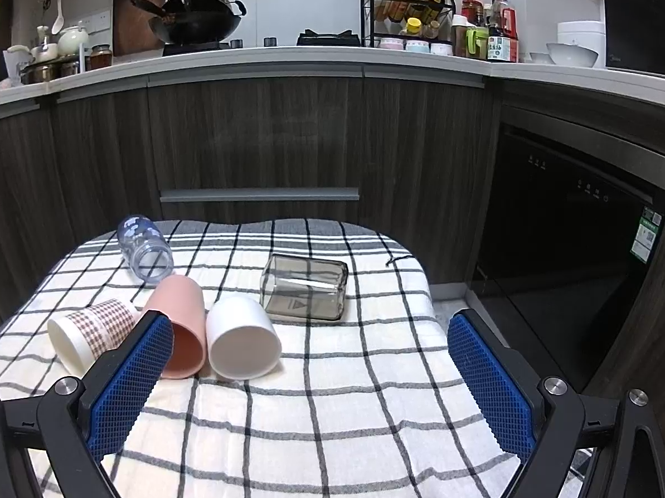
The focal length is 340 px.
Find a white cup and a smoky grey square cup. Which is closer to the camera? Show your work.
White cup: at (244, 338), depth ≈ 27.9 cm
Smoky grey square cup: at (305, 288), depth ≈ 37.0 cm
Compare the depths: 27.9 < 37.0
Closer to the camera: white cup
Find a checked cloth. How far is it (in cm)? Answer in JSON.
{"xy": [333, 419], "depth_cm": 25.2}
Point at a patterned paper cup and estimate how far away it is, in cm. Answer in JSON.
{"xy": [91, 335], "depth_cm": 26.0}
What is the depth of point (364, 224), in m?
0.987
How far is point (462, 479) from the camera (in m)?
0.181
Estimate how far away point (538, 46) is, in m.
0.811
